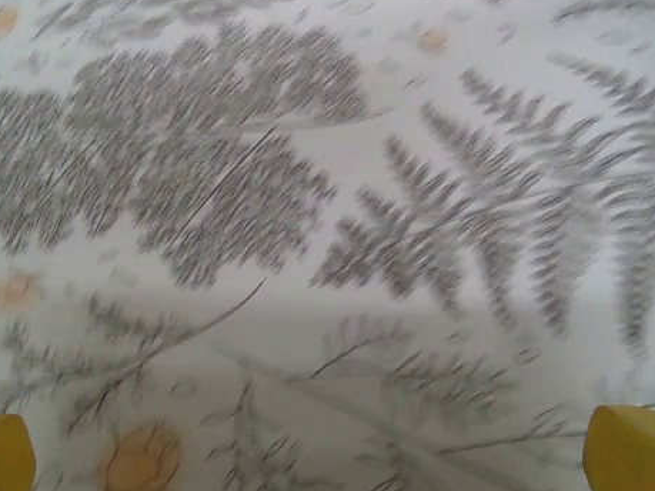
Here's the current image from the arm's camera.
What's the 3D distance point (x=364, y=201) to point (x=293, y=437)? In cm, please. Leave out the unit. 6.9
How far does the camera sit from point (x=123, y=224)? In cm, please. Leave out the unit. 16.8
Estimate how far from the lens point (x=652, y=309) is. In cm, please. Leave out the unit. 14.4
